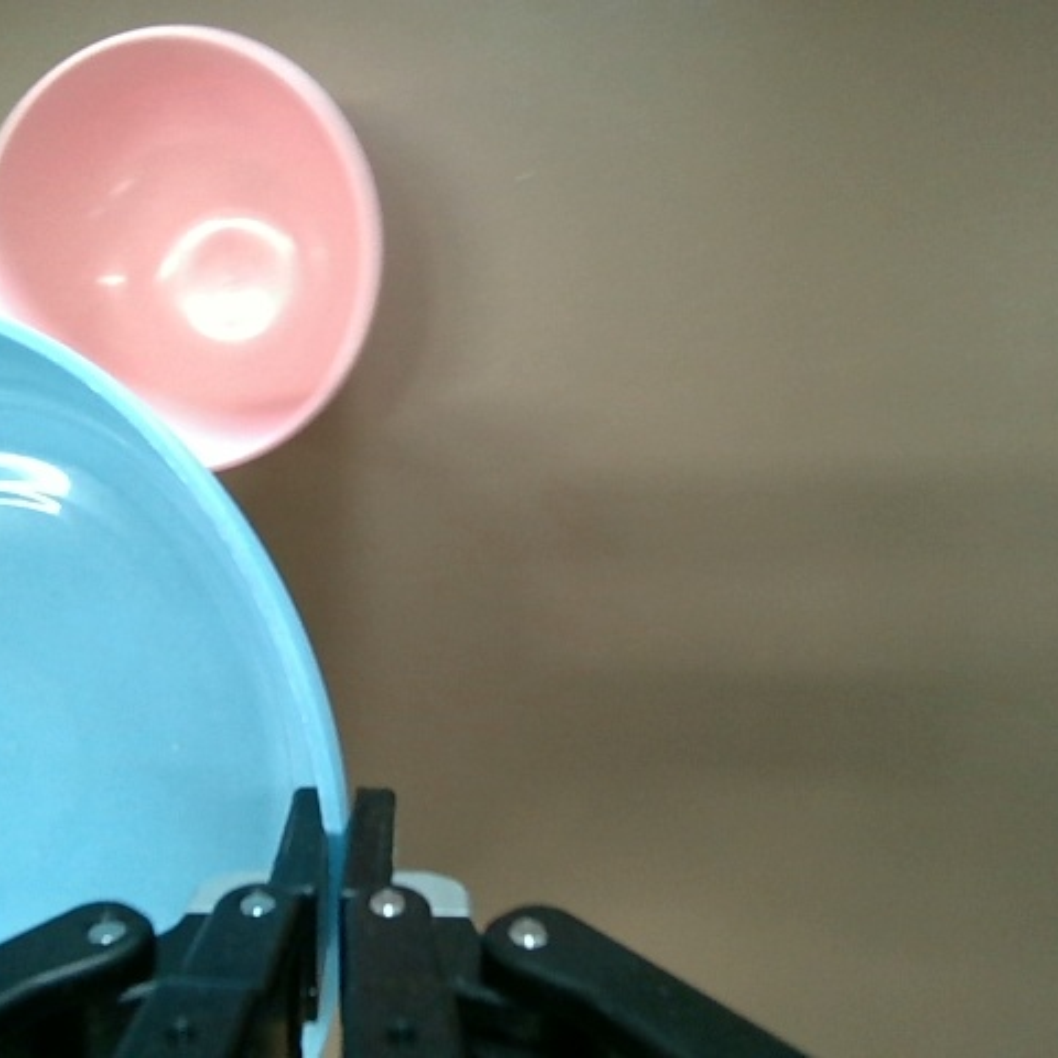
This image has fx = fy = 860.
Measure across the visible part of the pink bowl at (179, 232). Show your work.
Real size ≈ 13.3 cm
Edge pixels: (18, 101), (363, 343)
Apparent size = √((363 − 18)² + (343 − 101)²) = 421 px
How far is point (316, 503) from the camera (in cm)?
32.6
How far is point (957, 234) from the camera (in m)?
0.273
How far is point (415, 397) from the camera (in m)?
0.313
